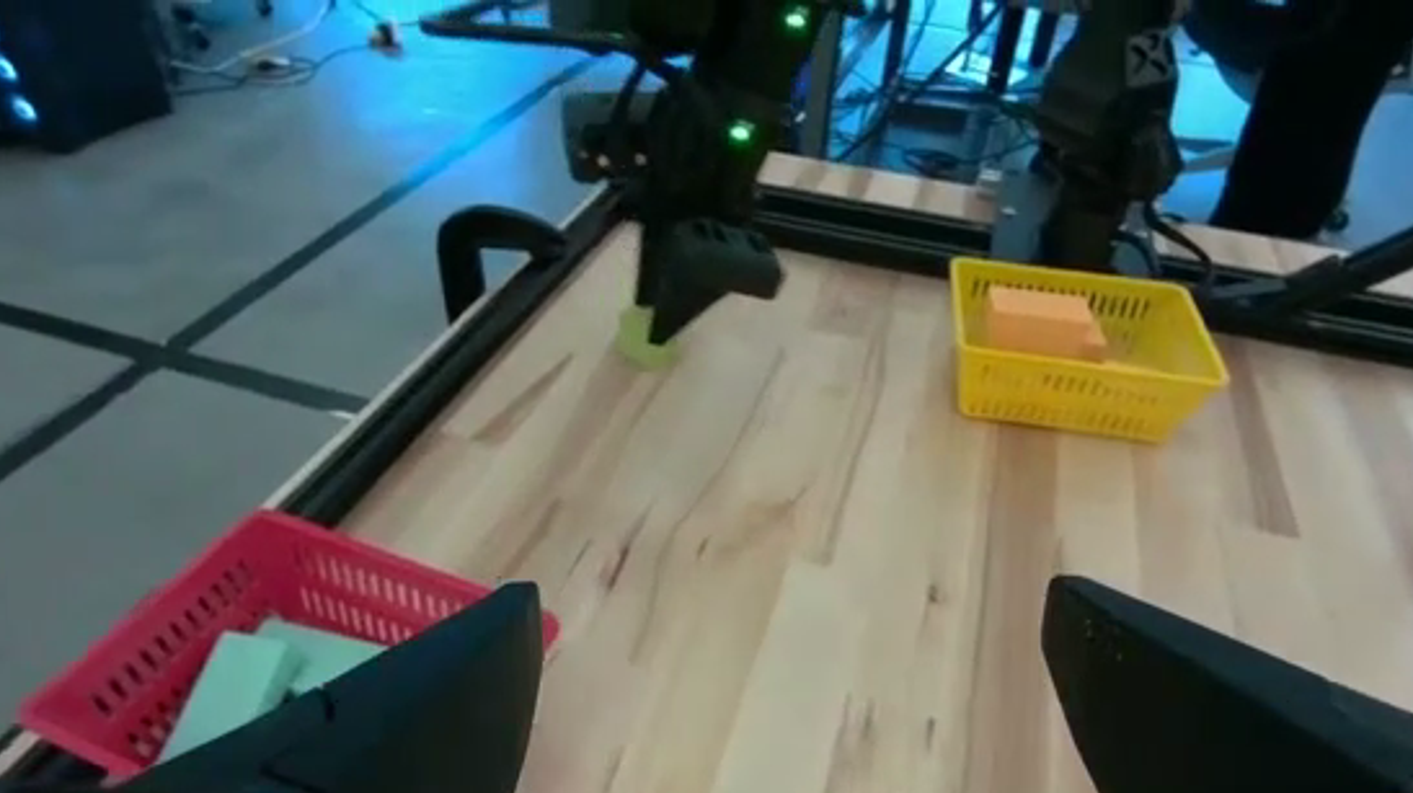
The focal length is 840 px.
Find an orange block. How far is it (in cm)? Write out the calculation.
Location: (1044, 324)
Opposite edges: (987, 317), (1098, 330)
Apparent size = √((1098 − 987)² + (330 − 317)²) = 112 px
Physical size ≈ 6.7 cm
Depth = focal length × physical size ÷ apparent size = 840 × 6.7 ÷ 112 = 50.2 cm
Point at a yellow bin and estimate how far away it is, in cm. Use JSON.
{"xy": [1130, 396], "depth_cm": 48.5}
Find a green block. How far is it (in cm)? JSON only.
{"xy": [251, 667], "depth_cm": 32.9}
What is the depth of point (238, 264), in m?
2.213
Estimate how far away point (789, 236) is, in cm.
66.9
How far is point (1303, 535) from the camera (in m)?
0.456
